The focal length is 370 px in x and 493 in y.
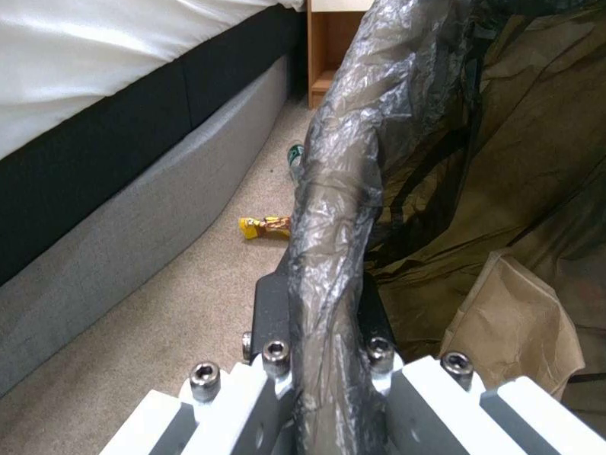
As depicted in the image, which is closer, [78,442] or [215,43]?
[78,442]

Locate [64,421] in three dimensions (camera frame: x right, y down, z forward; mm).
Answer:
(-362, 220, 534)

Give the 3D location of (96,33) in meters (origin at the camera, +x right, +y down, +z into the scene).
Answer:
(-0.300, -0.211, 0.521)

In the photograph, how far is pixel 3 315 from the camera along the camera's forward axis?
1.691 ft

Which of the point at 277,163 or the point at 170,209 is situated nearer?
the point at 170,209

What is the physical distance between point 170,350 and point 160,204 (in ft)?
0.734

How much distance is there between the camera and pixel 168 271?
2.591 ft

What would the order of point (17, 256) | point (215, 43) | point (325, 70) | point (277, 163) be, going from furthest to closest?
1. point (325, 70)
2. point (277, 163)
3. point (215, 43)
4. point (17, 256)

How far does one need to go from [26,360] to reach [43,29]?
1.288 feet

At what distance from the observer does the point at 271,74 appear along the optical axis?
45.55 inches

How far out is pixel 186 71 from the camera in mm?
744

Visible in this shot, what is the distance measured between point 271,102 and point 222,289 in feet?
1.954

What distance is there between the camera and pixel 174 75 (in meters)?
0.716

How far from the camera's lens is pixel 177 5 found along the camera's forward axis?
0.682 metres

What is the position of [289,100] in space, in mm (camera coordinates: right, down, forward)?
(-51, -349, 1370)

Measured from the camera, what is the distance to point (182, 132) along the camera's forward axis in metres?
0.763

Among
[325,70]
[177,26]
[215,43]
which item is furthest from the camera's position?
[325,70]

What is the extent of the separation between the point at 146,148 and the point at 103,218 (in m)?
0.123

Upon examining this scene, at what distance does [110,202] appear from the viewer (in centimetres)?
61.8

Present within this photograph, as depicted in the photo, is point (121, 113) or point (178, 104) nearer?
point (121, 113)

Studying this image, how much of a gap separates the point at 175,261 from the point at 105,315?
0.171 meters

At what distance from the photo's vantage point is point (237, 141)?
3.187ft

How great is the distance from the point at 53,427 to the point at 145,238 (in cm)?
29.4
